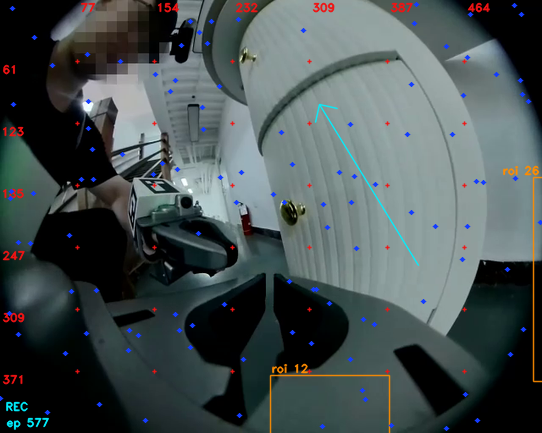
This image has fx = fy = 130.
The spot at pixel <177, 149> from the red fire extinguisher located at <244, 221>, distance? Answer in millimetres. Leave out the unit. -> 3169
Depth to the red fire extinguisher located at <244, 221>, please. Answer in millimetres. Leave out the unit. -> 1883
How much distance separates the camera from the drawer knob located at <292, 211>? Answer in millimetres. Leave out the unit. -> 143
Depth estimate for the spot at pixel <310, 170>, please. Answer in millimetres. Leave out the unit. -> 112
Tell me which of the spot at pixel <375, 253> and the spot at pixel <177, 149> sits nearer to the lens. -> spot at pixel <375, 253>
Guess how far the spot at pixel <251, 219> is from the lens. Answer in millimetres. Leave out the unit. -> 1950
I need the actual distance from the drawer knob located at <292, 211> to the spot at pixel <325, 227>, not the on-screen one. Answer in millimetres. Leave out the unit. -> 43
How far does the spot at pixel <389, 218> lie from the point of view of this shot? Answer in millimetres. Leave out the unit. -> 72
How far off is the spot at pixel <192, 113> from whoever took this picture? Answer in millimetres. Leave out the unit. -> 1753
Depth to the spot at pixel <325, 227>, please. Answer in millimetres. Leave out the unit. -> 113
